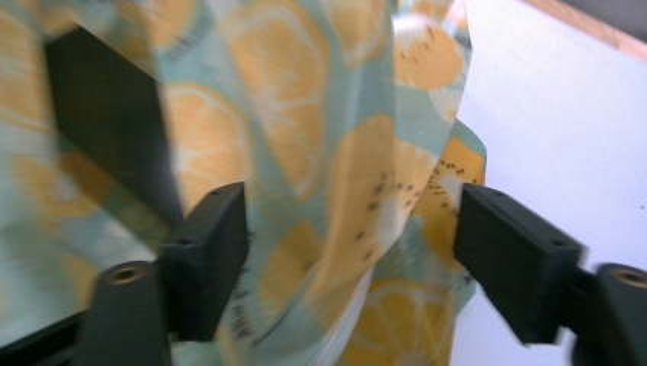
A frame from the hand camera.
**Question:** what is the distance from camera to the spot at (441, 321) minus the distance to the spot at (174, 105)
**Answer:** 2.3 centimetres

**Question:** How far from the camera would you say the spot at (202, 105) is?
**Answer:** 9.2 centimetres

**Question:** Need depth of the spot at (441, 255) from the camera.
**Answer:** 11.2 centimetres

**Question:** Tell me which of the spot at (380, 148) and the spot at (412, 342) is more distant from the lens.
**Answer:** the spot at (412, 342)

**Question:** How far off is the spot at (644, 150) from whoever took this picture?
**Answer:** 25.9 centimetres

